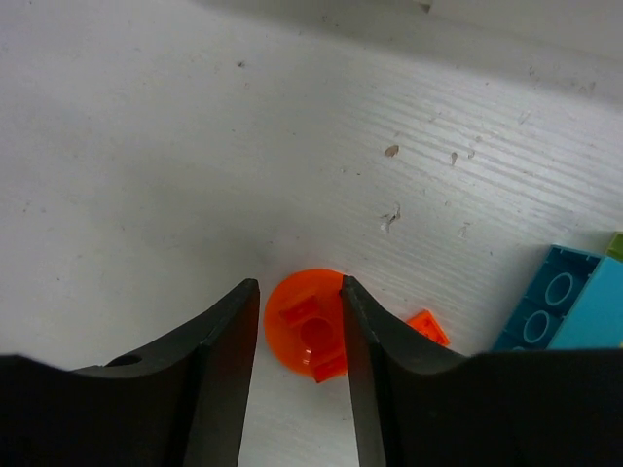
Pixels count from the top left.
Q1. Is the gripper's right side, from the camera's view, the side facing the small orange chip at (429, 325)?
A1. yes

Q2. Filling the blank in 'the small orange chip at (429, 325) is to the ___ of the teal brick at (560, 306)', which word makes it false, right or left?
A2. right

